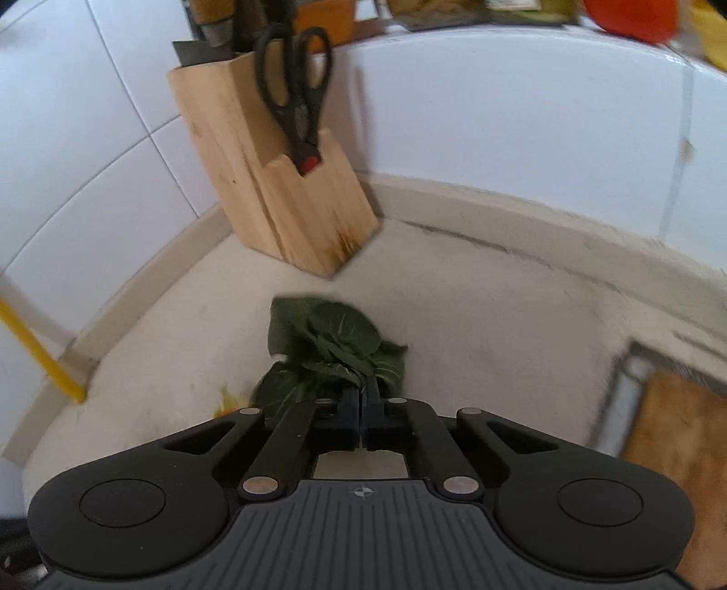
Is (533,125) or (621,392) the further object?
(533,125)

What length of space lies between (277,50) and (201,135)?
0.366 feet

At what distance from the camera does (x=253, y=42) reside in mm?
157

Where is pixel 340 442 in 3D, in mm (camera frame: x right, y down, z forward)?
(-6, 39, 93)

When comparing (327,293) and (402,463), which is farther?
(327,293)

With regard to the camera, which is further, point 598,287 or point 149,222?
point 149,222

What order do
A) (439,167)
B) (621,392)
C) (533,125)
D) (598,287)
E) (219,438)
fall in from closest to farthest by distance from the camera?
(219,438)
(621,392)
(533,125)
(598,287)
(439,167)

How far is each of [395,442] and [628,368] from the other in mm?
156

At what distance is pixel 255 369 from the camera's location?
24.2 centimetres

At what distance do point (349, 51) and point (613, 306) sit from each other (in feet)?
0.904

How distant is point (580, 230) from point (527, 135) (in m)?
0.072

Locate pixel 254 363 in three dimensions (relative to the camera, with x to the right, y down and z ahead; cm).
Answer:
(-8.2, 4.3, 24.6)

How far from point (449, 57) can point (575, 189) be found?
0.122 m

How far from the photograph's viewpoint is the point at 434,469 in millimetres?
61

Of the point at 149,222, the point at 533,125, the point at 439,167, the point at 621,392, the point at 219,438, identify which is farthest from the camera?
the point at 149,222

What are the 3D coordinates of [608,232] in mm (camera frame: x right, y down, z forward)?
(164, -49, 179)

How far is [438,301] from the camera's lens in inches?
9.25

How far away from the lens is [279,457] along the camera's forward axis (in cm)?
6.5

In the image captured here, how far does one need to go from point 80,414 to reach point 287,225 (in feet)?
1.032

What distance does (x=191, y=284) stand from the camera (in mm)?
353

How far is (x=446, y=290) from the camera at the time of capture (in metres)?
0.240

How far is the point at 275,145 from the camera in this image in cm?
21.7

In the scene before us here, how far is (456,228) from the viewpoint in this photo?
10.62 inches
